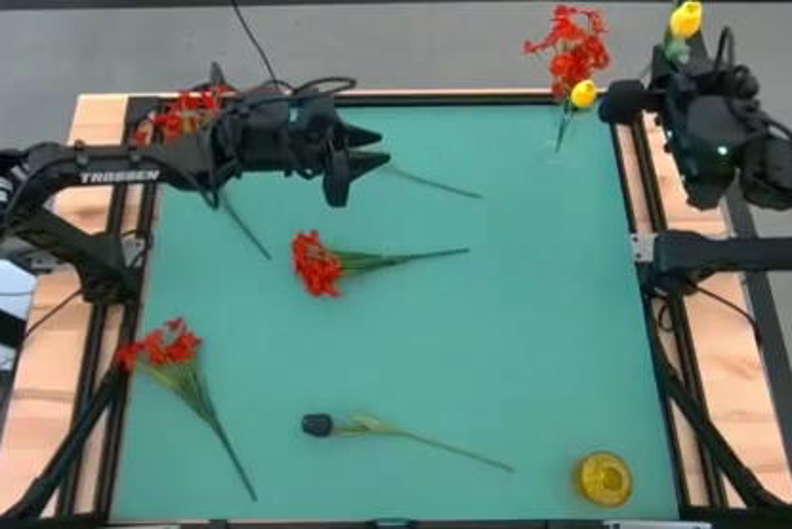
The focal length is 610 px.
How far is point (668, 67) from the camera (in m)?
0.763
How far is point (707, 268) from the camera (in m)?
0.890
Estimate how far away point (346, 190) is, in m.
0.786
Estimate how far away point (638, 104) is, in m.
0.731
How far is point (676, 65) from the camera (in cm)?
76.5
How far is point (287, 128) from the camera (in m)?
0.825
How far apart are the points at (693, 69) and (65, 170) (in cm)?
71.0
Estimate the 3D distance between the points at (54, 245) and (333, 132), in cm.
40.3
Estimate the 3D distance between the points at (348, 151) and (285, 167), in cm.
9.0
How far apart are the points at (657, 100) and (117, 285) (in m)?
0.807
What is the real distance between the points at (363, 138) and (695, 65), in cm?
43.6
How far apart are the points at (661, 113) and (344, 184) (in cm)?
40.0
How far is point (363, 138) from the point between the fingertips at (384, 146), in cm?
3.5
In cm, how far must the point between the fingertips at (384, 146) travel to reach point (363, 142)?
3.6
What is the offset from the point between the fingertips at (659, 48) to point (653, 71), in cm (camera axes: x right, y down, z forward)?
-1.3, 3.2, -1.2
